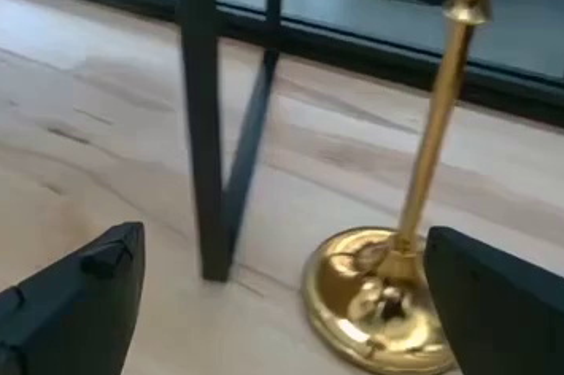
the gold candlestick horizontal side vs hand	Right
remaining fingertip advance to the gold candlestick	5.7 cm
